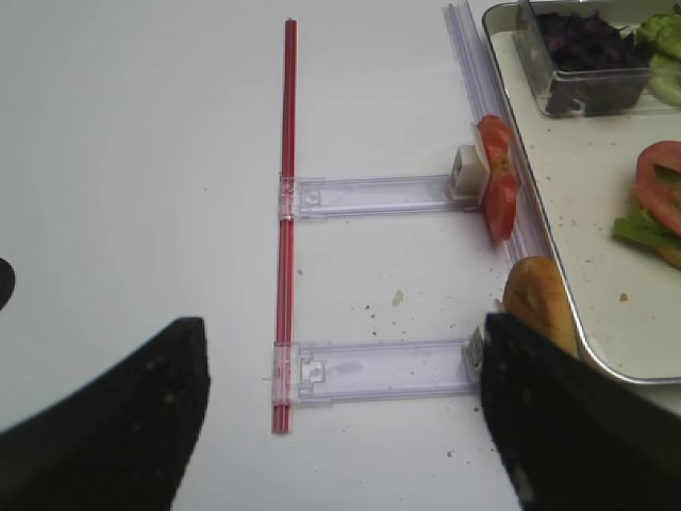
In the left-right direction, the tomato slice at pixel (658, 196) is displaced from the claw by 22cm right.
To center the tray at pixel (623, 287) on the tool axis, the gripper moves 19cm right and 10cm down.
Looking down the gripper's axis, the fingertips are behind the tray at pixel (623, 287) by 21cm.
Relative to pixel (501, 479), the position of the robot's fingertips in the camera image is higher.
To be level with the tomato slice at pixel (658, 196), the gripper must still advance 24cm.
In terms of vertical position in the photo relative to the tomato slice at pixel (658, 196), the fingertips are further down.
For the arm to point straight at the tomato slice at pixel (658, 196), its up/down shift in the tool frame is 4cm down.
